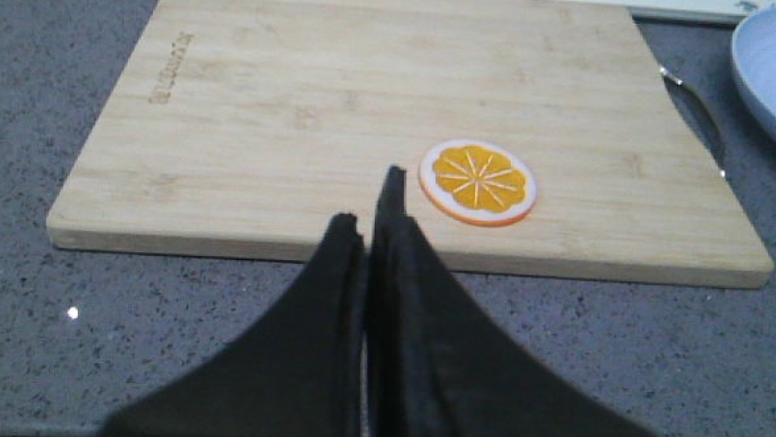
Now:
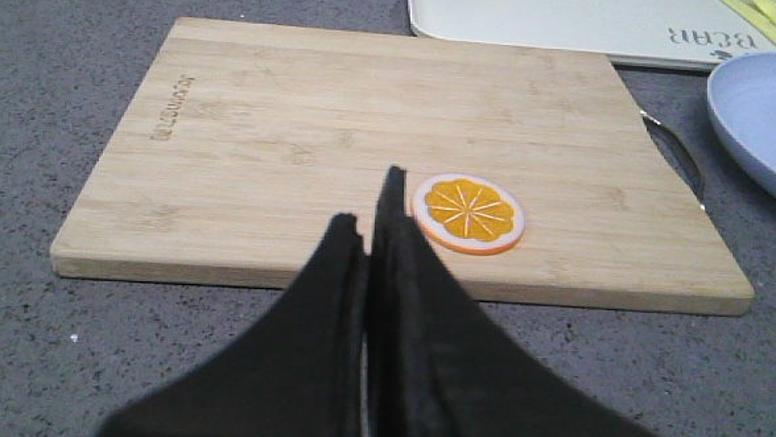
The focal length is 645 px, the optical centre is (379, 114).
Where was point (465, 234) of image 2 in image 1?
[474, 204]
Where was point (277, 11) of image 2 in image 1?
out of view
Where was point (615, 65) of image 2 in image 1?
[636, 18]
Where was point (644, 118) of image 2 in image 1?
[664, 76]
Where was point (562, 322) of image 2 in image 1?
[574, 296]
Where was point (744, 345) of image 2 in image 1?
[761, 319]
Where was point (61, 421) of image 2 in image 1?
[60, 400]
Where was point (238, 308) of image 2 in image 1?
[240, 281]
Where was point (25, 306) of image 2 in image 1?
[23, 280]
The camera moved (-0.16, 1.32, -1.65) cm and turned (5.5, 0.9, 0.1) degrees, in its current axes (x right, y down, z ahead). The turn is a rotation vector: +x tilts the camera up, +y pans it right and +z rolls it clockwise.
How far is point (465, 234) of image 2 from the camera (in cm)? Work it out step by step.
In image 1: (474, 204)
Lens distortion: small
Corrected for the turn = (474, 204) rotated by (-5.5, -0.9, -0.1) degrees = (466, 268)
Disparity in y = 268 − 234 = 34 px
Pixels from centre = 268 − 114 = 154 px
Depth = (focal length × move down − pixels from centre × move ahead) ÷ disparity = (645 × 1.32 − 154 × (-1.65)) ÷ 34 = (851.4 − (-254.1)) ÷ 34 = 1105.5 ÷ 34 = 32.5 cm
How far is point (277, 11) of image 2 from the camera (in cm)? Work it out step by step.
In image 1: out of view, so can't triangulate
Estimated depth ≈ 55.3 cm
